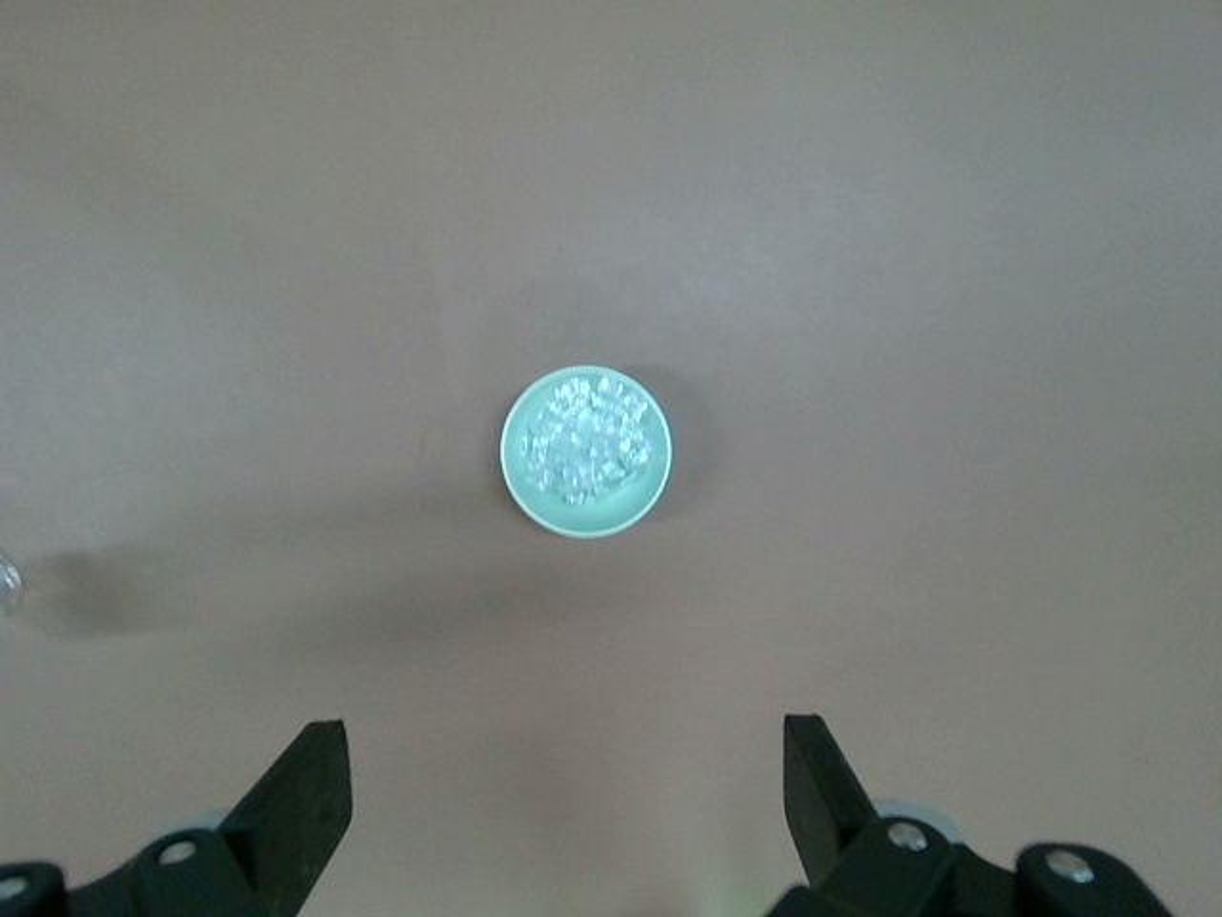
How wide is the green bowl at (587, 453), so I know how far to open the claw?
13.8 cm, roughly.
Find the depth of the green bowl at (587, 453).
Estimated at 60.1 cm.
